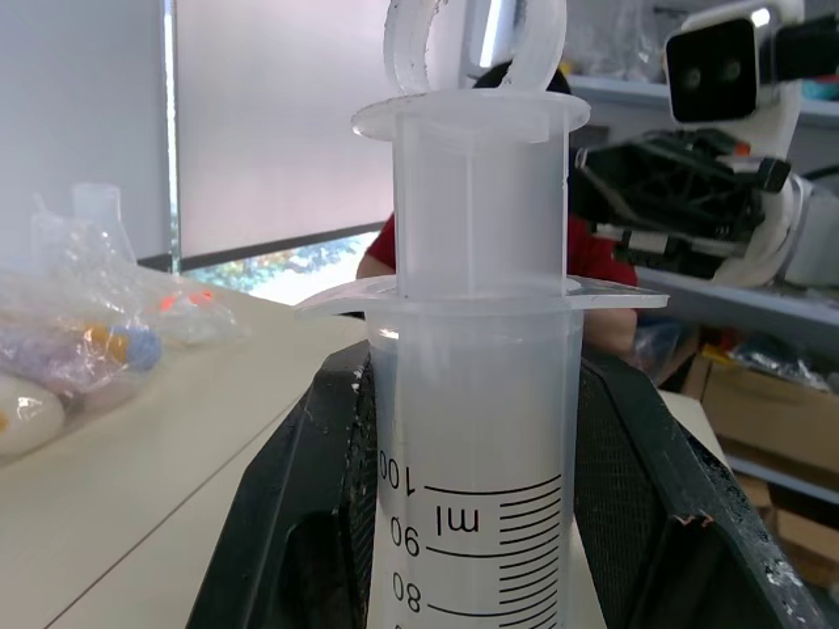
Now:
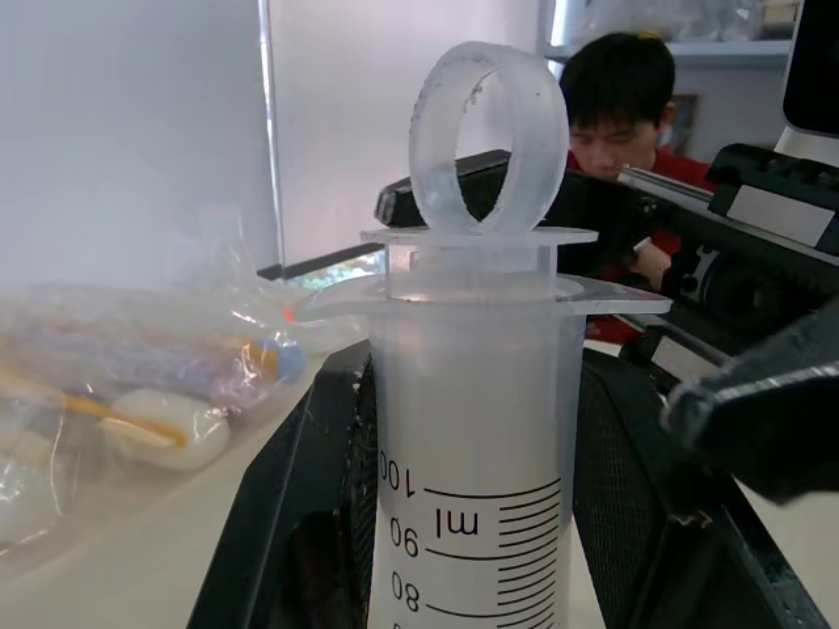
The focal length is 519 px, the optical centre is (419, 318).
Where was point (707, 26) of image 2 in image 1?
[614, 65]
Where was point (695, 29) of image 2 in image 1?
[604, 66]
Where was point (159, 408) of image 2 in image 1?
out of view
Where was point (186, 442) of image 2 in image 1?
[8, 424]
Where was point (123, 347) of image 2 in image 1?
out of view
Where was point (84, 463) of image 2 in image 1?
out of view
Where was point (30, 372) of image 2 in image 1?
out of view
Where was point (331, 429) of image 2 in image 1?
on the gripper
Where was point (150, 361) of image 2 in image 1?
out of view
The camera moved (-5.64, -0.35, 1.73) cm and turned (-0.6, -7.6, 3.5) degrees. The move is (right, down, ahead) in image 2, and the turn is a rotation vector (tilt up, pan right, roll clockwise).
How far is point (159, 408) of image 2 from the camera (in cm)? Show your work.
Match in image 1: out of view, so can't triangulate
Depth by eye ~ 31.6 cm
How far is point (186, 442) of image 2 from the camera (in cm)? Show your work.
Match in image 1: (8, 424)
Lens distortion: too large to triangulate
Depth by eye ~ 31.3 cm
